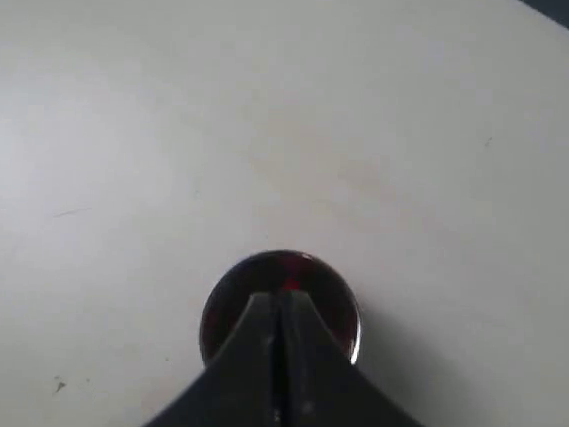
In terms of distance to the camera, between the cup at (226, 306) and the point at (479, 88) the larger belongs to the point at (479, 88).
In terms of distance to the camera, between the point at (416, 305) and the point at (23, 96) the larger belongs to the point at (23, 96).
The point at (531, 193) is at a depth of 11.7 inches.
